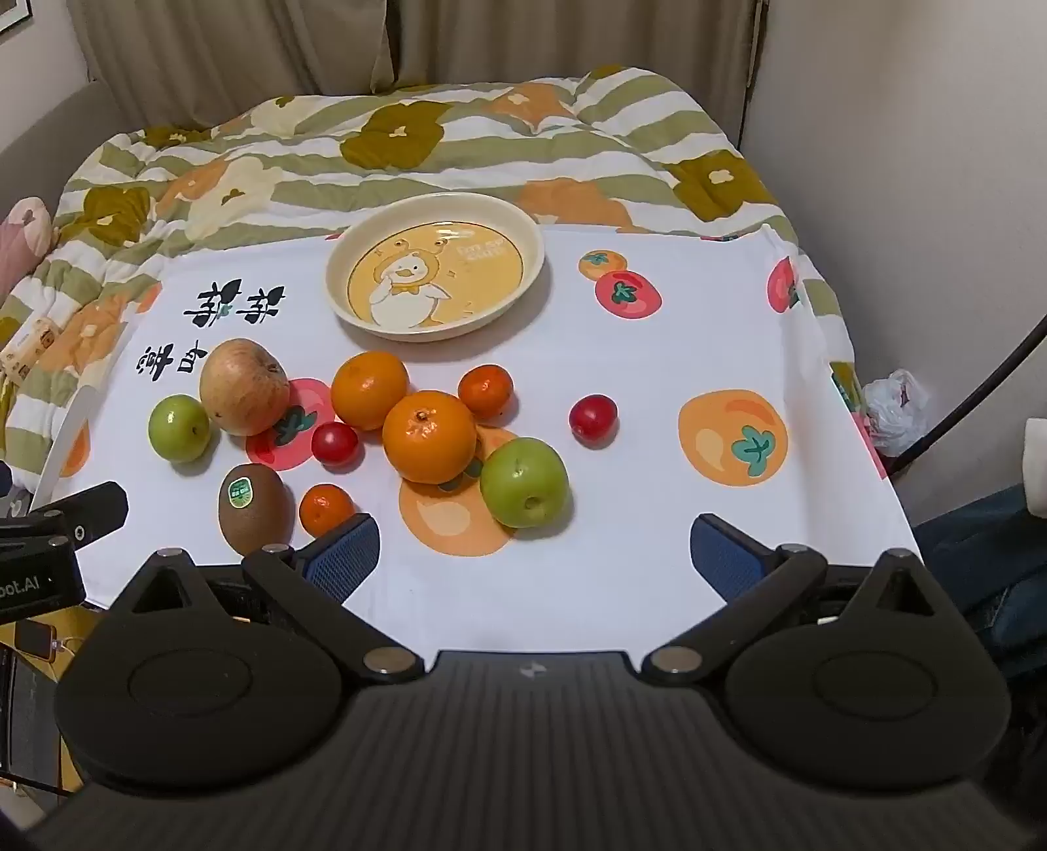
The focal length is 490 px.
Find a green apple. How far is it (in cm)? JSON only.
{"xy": [525, 489], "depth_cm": 27.1}
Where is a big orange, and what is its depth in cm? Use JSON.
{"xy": [430, 429], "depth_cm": 28.8}
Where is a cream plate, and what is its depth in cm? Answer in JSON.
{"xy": [434, 267], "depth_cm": 43.2}
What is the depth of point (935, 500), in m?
0.586
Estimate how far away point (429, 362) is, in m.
0.376
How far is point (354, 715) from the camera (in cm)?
4.5
